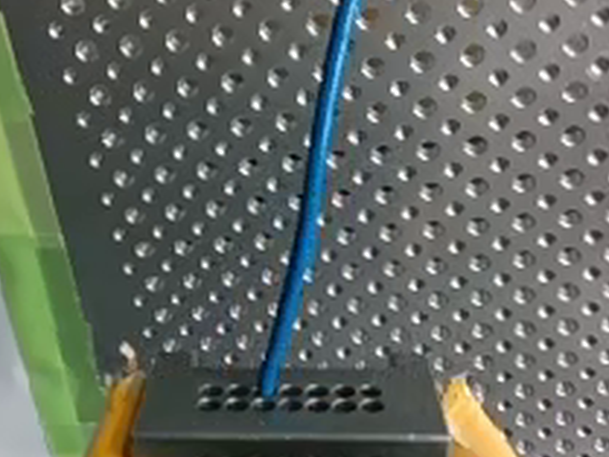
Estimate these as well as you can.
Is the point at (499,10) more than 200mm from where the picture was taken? yes
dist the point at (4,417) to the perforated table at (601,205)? ~345mm
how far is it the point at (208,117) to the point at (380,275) ~112mm
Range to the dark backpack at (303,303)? no dark backpack in this image
